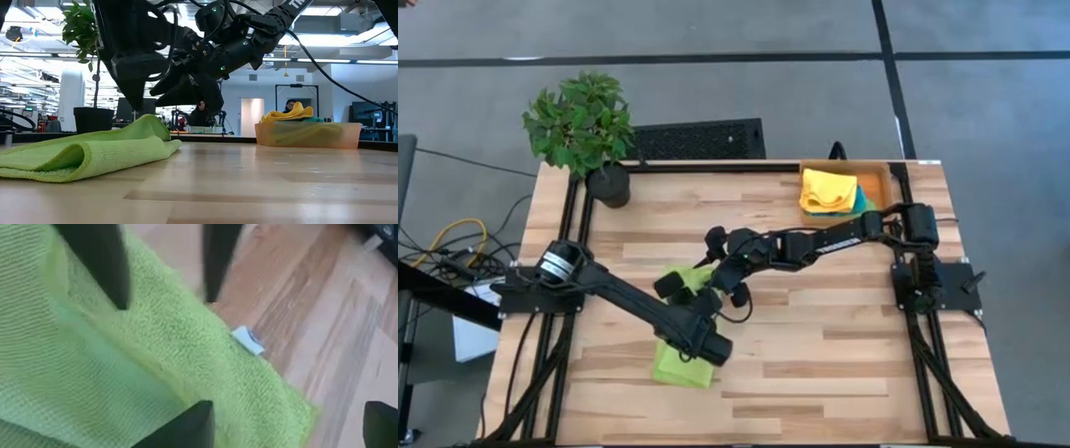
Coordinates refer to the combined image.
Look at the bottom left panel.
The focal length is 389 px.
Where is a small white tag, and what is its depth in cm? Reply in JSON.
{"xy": [248, 340], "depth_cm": 23.7}
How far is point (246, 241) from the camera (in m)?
0.284
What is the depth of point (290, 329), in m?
0.268
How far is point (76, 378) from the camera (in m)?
0.173
